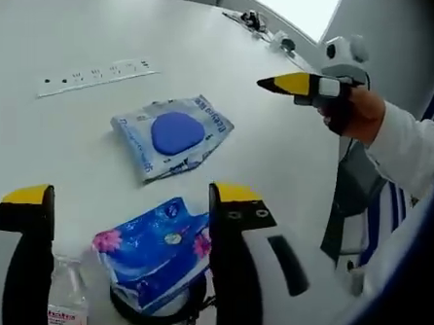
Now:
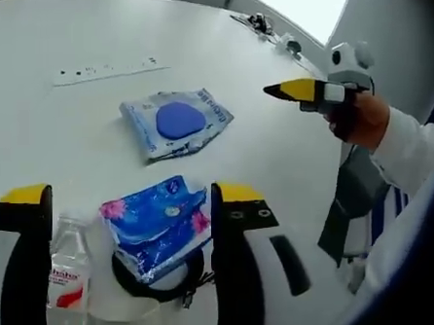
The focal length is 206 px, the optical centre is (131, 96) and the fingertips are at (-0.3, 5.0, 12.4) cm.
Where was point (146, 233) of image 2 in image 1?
[145, 265]
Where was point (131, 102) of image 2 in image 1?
[124, 115]
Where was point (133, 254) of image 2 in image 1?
[133, 287]
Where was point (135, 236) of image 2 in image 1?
[134, 270]
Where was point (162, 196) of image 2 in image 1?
[160, 220]
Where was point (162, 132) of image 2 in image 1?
[158, 148]
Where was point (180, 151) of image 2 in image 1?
[179, 168]
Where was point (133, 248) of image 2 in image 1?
[132, 283]
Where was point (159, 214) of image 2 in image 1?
[158, 242]
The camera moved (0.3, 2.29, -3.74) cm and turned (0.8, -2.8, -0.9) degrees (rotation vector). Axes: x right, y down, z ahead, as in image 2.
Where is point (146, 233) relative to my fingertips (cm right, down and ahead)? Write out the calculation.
Same point in image 1: (145, 265)
Lens distortion: too large to triangulate
Estimated depth ~ 19.0 cm
Right of the camera ~ 1.6 cm
Down from the camera ~ 15.0 cm
From the fingertips = (right, down, depth) - fingertips = (1.6, 15.0, 19.0) - (-0.3, 5.0, 12.4) = (1.9, 10.0, 6.6) cm
Between the fingers? no
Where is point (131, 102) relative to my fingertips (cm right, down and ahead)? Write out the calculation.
Same point in image 1: (124, 115)
Lens distortion: small
With the camera's turn undone = (124, 115) rotated by (-0.8, 2.8, 0.9) degrees = (134, 118)
Shift in y = 118 - 102 = 16 px
Pixels from centre = 118 - 96 = 22 px
Depth = (focal length * move down - pixels from centre * move ahead) / shift = (206 * 2.29 - 22 * (-3.74)) / 16 = (471.74 - (-82.28)) / 16 = 554.02 / 16 = 34.6 cm
Right of the camera = (x - centre x) * depth / focal length = (131 - 131) * 34.6 / 206 = 0.0 cm
Down from the camera = (y - centre y) * depth / focal length = (102 - 96) * 34.6 / 206 = 1.0 cm
From the fingertips = (right, down, depth) - fingertips = (0.0, 1.0, 34.6) - (-0.3, 5.0, 12.4) = (0.3, -4.0, 22.2) cm
Between the fingers? no
